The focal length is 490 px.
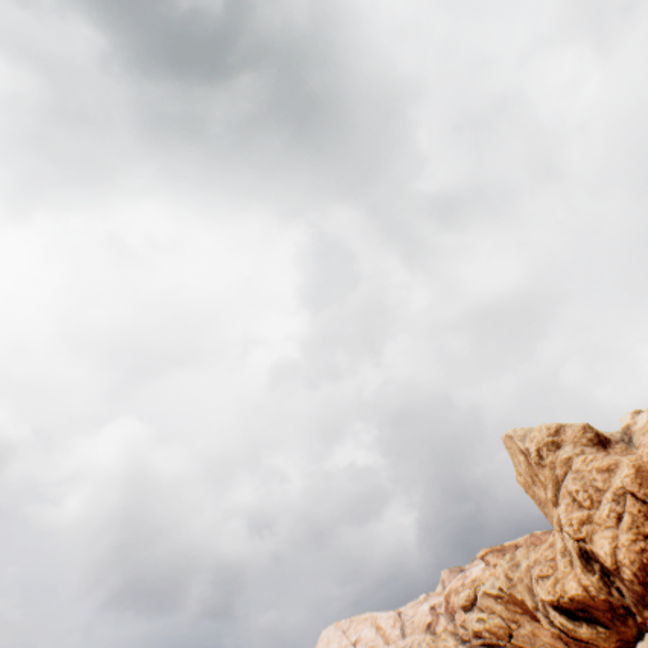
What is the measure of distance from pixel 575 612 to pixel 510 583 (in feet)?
39.1

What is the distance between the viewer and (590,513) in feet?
161

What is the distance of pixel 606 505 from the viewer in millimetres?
48107

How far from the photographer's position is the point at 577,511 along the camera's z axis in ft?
164

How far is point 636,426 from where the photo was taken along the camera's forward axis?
2295 inches

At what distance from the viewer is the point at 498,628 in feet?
261

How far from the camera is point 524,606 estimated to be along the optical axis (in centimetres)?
7558

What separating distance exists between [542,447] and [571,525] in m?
11.2

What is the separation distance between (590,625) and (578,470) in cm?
2494

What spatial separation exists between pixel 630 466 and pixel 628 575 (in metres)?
9.37

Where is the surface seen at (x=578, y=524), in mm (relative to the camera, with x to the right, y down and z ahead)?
(26433, 20124, 49335)

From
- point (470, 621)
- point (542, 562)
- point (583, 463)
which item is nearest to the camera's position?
point (583, 463)

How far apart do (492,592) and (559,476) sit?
3271 cm

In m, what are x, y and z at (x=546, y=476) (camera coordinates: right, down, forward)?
(27.47, 18.18, 58.29)

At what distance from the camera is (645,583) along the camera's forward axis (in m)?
43.3

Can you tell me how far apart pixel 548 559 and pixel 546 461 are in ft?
65.5

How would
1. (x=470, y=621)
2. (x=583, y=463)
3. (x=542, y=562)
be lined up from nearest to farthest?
1. (x=583, y=463)
2. (x=542, y=562)
3. (x=470, y=621)

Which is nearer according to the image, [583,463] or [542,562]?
[583,463]

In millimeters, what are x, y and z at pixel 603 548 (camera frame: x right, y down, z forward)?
(27211, 21276, 46413)

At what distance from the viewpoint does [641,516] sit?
1758 inches

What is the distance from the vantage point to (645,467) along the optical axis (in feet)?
150
